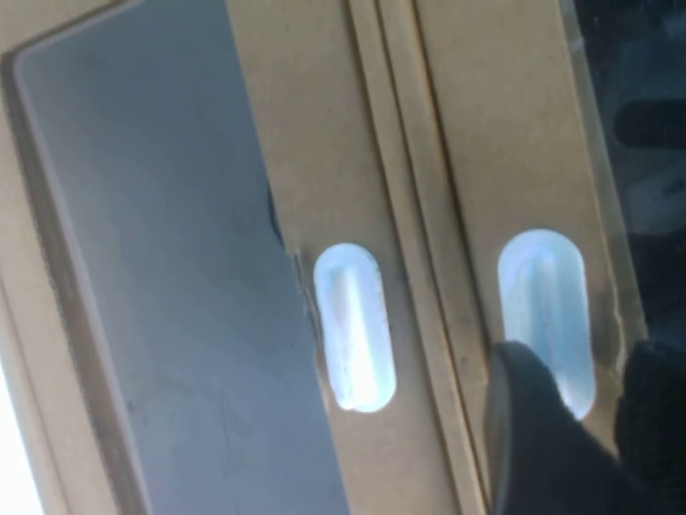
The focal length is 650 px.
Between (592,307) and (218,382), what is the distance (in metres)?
0.10

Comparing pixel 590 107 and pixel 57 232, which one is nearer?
pixel 590 107

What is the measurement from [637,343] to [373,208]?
58 millimetres

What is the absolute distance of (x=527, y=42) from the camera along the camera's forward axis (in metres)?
0.12

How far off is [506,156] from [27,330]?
148mm

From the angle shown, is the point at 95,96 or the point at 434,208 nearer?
the point at 434,208

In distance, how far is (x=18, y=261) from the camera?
19.1 centimetres

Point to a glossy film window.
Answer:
[162,269]

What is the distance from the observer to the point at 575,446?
44 mm

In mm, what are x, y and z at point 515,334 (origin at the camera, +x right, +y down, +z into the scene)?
(36, 14, 129)

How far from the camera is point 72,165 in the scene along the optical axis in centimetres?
18.4

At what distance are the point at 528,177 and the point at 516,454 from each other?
0.09 metres

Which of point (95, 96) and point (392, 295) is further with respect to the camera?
point (95, 96)

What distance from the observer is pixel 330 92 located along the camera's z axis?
0.14m

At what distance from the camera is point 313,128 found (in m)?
0.14

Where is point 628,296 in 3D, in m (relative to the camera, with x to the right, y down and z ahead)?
(0.056, 0.006, 0.125)

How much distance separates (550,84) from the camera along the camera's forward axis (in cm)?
12.2

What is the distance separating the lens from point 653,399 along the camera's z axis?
0.343 ft
